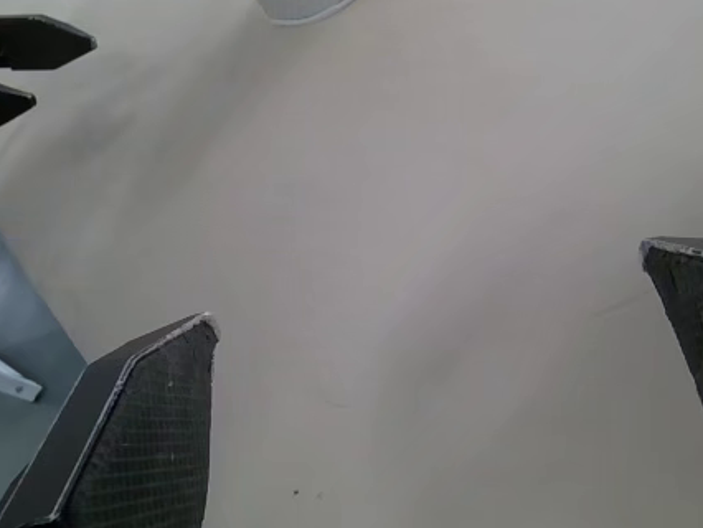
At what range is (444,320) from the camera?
19.9cm

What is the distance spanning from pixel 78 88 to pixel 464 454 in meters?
0.310

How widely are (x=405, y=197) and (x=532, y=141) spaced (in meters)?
0.047

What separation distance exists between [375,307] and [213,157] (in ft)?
0.392

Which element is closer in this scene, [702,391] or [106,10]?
[702,391]

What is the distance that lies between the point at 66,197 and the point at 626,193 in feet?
0.842

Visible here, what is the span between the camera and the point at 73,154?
0.339 m

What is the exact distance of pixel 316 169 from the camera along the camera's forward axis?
25.7cm

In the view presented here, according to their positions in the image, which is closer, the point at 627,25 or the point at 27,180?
the point at 627,25

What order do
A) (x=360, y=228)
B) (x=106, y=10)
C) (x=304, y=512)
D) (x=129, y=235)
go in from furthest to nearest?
(x=106, y=10) → (x=129, y=235) → (x=360, y=228) → (x=304, y=512)

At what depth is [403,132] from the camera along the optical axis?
0.247 m

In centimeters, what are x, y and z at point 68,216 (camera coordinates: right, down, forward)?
(-13.5, -2.3, 31.4)

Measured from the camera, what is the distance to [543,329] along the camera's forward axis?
18.4cm

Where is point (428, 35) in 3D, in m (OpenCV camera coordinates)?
(0.032, -0.095, 0.269)

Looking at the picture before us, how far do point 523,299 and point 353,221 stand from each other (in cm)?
7.1

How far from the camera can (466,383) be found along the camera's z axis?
18.6 centimetres

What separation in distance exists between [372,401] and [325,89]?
144 millimetres

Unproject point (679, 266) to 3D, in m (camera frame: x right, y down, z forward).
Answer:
(0.045, 0.000, 0.087)

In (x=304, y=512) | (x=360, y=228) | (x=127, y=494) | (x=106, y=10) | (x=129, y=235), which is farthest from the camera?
(x=106, y=10)

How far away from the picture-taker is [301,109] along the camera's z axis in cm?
28.0

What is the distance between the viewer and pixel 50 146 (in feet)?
1.155

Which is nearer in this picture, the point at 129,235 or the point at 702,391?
the point at 702,391

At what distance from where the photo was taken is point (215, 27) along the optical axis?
34.3 cm
